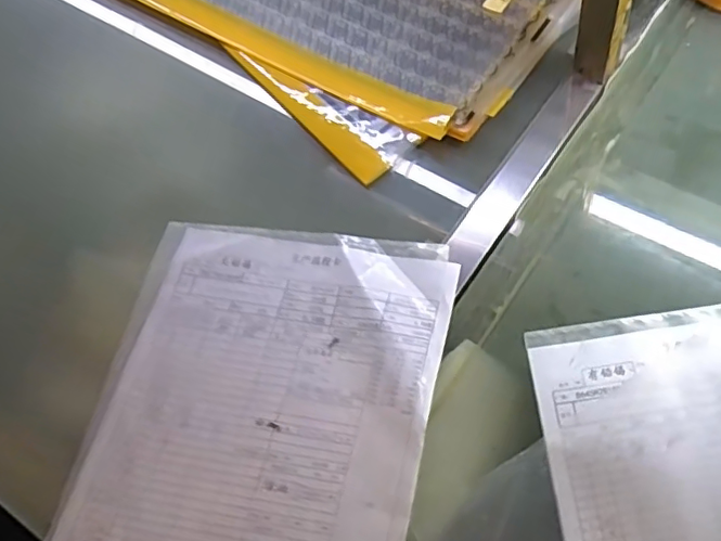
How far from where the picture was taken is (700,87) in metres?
0.465

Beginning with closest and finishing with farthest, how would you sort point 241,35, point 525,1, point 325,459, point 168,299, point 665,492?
point 665,492 → point 325,459 → point 168,299 → point 525,1 → point 241,35

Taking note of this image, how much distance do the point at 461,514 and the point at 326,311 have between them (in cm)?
16.5

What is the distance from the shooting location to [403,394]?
1.288ft

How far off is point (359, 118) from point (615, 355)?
27.8 cm

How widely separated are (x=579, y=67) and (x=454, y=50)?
108 mm

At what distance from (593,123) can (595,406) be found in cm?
24.0

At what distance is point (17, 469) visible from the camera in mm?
587

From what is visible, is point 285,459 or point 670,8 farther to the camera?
point 670,8

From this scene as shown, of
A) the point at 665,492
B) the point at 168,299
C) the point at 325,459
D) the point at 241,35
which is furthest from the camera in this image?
the point at 241,35

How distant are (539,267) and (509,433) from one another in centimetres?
12.3

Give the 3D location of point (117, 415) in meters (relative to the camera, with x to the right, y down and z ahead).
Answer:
(-0.152, 0.096, 0.433)

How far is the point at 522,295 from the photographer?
42.3 centimetres

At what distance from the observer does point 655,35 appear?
501 millimetres

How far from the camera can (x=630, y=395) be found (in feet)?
1.168

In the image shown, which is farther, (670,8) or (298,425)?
(670,8)

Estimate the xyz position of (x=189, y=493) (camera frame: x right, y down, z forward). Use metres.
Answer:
(-0.100, 0.138, 0.397)

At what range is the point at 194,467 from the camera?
0.405 metres

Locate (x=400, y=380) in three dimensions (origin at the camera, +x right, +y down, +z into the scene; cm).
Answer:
(2.9, 7.2, 40.0)

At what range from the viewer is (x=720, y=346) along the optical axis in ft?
1.170

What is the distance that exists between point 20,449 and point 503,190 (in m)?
0.479

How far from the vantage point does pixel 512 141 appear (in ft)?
1.572

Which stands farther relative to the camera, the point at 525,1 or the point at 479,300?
the point at 525,1
